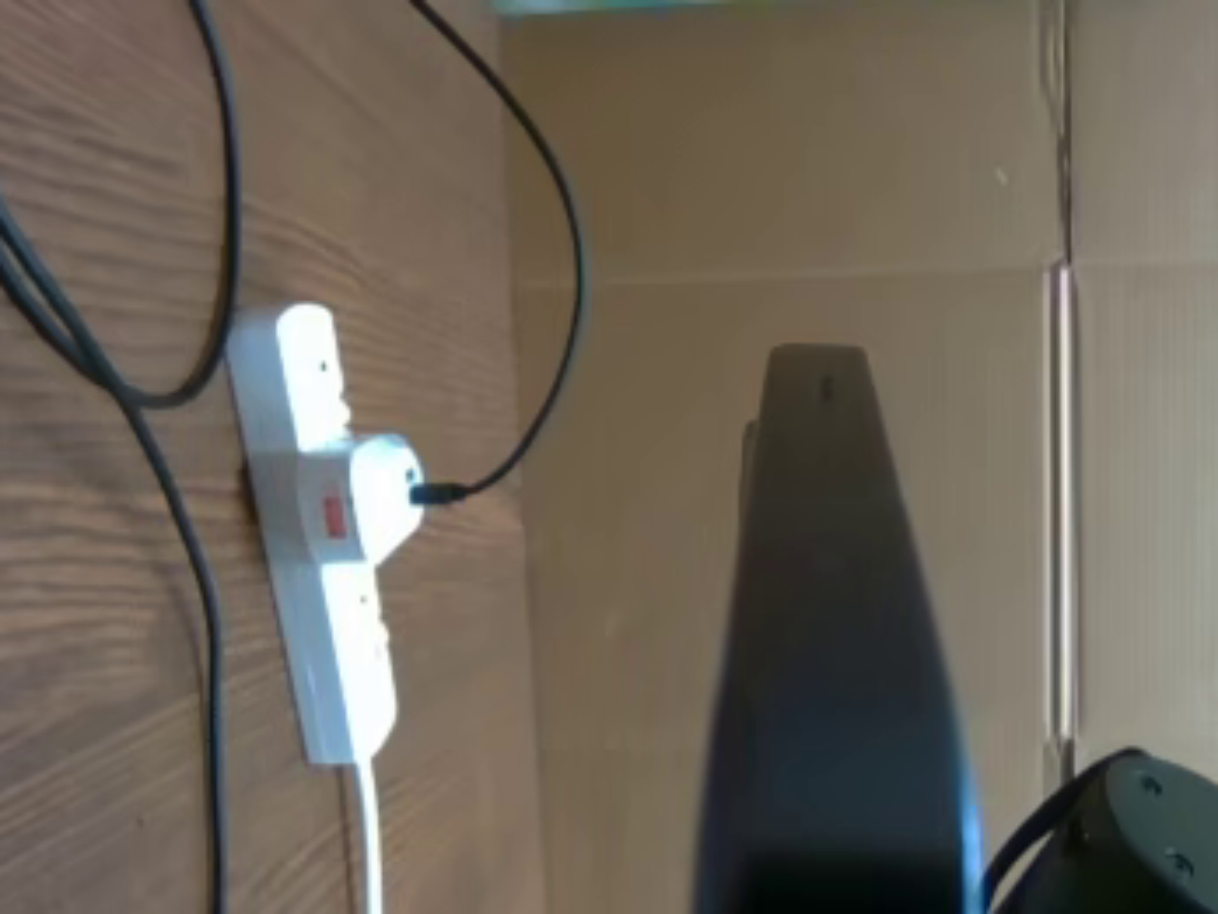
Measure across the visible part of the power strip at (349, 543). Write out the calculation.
Actual size ≈ 20.0 cm
Edges: (301, 306), (388, 732)
Size in pixels = √((388 − 301)² + (732 − 306)²) = 435 px
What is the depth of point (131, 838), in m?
0.383
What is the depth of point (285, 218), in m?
0.518
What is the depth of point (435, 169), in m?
0.734
